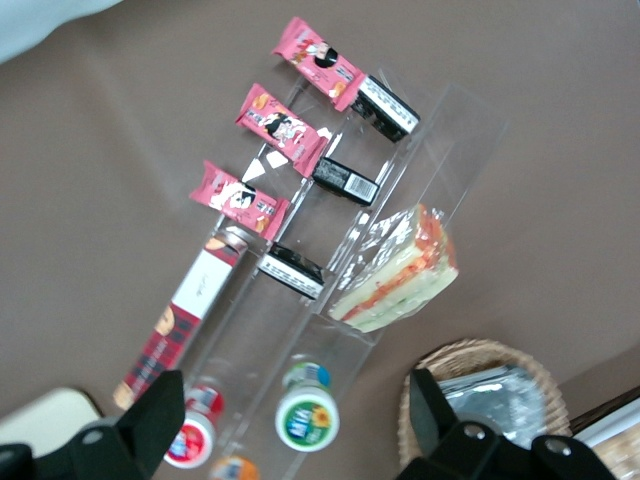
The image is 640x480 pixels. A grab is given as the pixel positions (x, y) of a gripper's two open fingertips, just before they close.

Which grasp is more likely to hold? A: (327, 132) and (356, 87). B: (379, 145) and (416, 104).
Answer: B

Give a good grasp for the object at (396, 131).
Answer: [[361, 129], [403, 93]]

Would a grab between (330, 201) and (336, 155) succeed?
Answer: Yes

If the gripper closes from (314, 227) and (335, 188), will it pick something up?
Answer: No

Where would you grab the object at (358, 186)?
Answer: [[333, 204], [354, 163]]

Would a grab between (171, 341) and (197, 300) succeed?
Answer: No

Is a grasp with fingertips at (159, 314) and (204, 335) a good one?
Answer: Yes

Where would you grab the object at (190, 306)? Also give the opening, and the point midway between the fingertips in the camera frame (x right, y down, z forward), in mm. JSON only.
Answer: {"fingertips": [[163, 307], [206, 333]], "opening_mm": 63, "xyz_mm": [-176, 101, 484]}

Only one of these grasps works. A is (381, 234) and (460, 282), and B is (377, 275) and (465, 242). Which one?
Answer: A

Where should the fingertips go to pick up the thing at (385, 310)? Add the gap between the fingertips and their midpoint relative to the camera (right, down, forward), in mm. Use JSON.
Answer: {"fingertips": [[376, 244], [448, 298]], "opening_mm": 82, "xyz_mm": [79, 28, 345]}

